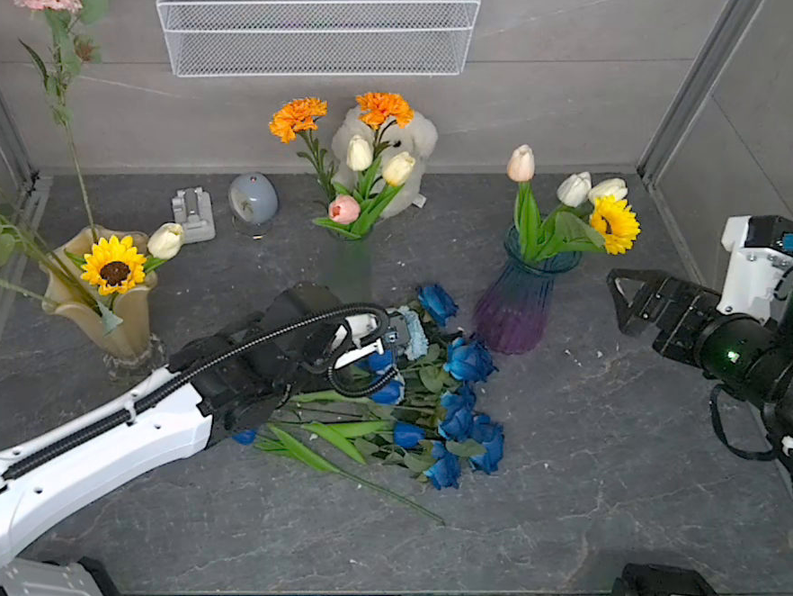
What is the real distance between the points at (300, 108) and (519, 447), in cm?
54.8
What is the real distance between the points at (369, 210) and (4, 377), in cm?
59.7
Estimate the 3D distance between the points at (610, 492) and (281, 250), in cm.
59.8
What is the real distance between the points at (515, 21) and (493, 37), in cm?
4.1
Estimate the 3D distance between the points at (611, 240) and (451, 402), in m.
0.280
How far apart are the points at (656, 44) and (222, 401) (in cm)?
94.1
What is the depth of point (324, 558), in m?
0.811
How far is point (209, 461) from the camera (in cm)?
88.9
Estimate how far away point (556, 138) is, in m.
1.208
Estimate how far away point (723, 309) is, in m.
0.568
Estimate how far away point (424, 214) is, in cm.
117.1
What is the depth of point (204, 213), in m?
1.155
